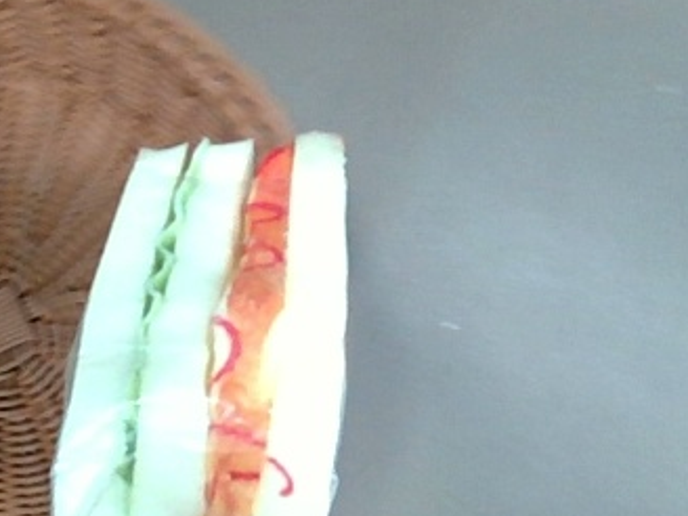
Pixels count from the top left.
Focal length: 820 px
### Hey, which is nearer the camera, pixel 131,462 or pixel 420,212?
pixel 131,462

### Can you tell how far pixel 573,162 is from the camera (cm)? Roughly is fine.
38

### For the log: distance between pixel 573,162 and pixel 420,212 (cm)? Roughly is fine.
7

### Which sits further from the lens, pixel 145,374 or pixel 135,70?
pixel 135,70

### Determine the additional camera distance of pixel 674,162 over pixel 238,366. Measure in cm. Roughly is fine.
25

### For the log: distance between pixel 135,70 and pixel 131,462 (cm)? Roughly is fine.
22

